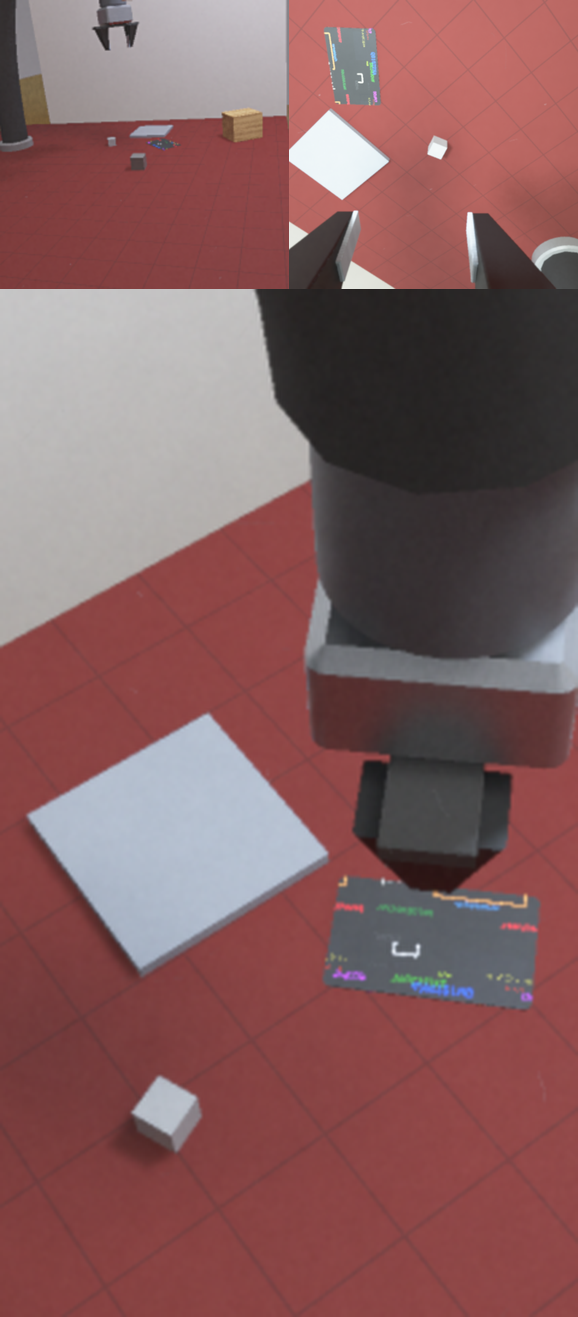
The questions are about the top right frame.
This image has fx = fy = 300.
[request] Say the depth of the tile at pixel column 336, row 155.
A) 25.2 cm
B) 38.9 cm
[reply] B
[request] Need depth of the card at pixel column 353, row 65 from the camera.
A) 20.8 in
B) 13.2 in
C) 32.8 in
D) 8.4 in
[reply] B
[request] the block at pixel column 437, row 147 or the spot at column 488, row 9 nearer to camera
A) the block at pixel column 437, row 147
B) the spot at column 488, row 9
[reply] B
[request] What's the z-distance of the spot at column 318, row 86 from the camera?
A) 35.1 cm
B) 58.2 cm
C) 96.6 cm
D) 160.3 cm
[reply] A
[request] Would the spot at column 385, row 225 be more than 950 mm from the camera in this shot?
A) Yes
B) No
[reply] B
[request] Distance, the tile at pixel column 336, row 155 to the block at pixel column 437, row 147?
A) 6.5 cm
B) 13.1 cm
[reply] B
